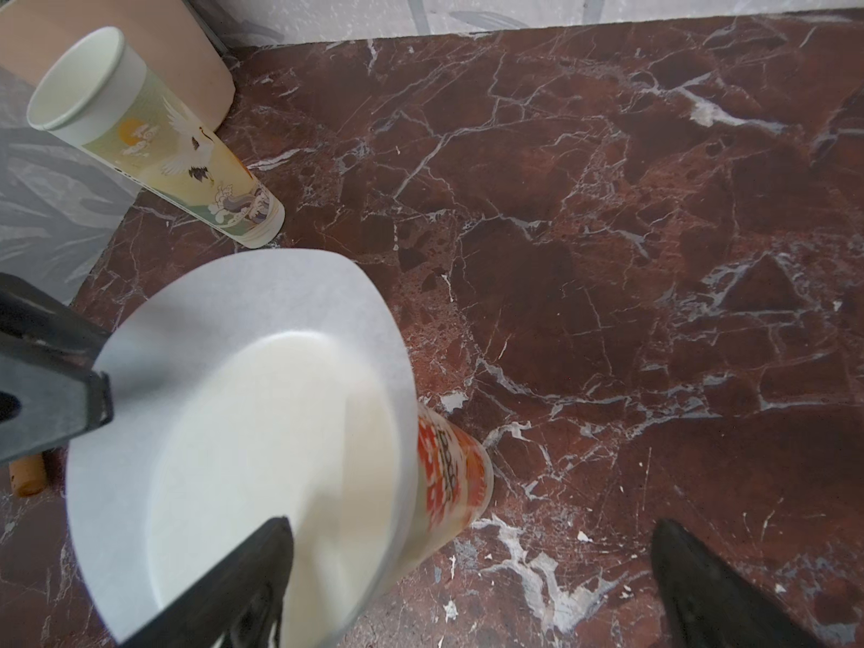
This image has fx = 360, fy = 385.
Operator: Can you tell me how I should move the hand, sideways, vertically and forward or back, to get to the cup at column 103, row 104?
a. right: 0.252 meters / down: 0.104 meters / forward: 0.222 meters
b. right: 0.252 meters / up: 0.104 meters / forward: 0.222 meters
c. left: 0.252 meters / down: 0.104 meters / forward: 0.222 meters
d. left: 0.252 meters / up: 0.104 meters / forward: 0.222 meters
Robot: d.
